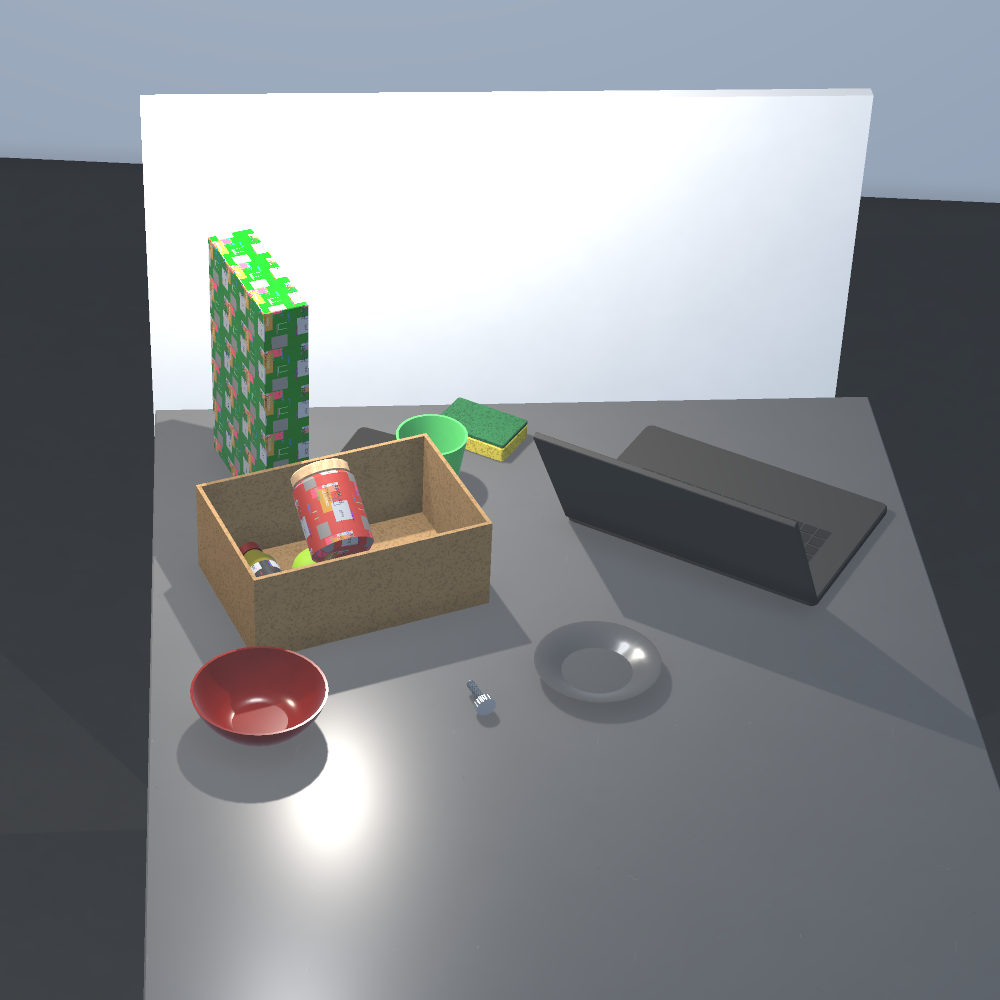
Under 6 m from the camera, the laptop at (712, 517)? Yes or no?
Yes.
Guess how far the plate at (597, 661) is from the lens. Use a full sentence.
The depth of the plate at (597, 661) is 3.34 m.
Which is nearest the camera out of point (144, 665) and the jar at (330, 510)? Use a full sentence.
Comparing point (144, 665) with the jar at (330, 510), the nearer to the camera is the jar at (330, 510).
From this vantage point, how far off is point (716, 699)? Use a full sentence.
Along the camera's viewing axis, point (716, 699) is 3.30 m out.
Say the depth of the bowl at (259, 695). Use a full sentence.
The bowl at (259, 695) is at a depth of 3.27 m.
